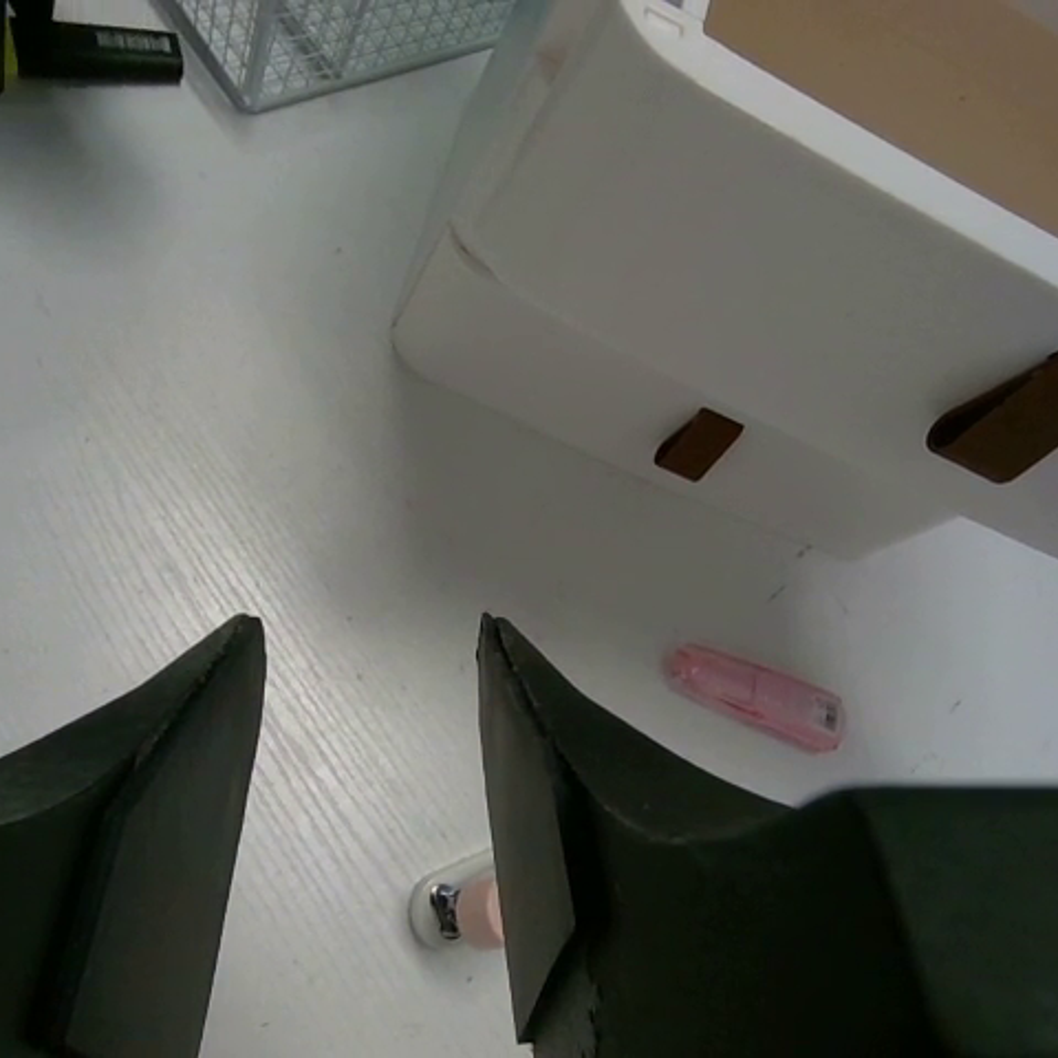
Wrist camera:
The real-world length of the pink highlighter @ [774, 704] comes to approximately 3.4 inches.
To fit around the pink highlighter @ [774, 704], the fingers should spread 1.0 inches.
